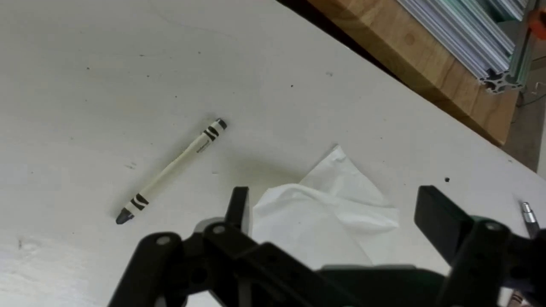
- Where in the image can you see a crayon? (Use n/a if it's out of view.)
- (x=171, y=170)
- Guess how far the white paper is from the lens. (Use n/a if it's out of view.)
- Estimated at 23.7cm.
